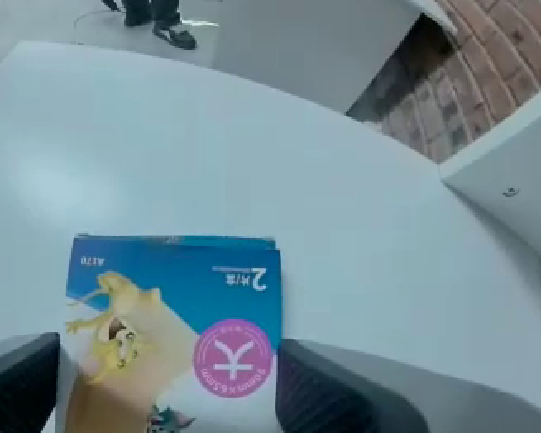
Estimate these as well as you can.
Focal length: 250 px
I'd like the distance from the camera to the spot seen at (141, 156).
Answer:
12.2 cm
Verify: pixel (68, 15) has smaller depth from the camera than pixel (60, 384).
Answer:
no
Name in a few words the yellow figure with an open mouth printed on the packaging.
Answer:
A cartoon animal character
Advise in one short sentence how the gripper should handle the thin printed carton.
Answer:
Grip it gently by its opposite side edges so the thin cardboard isn't crushed.
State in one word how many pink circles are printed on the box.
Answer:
One
Which would the camera see as farther away: pixel (373, 309) or pixel (17, 35)?
Answer:
pixel (17, 35)
Is the flat blue-and-white cardboard bandage box seen at (169, 304) farther from the camera than pixel (201, 50)?
Answer:
no
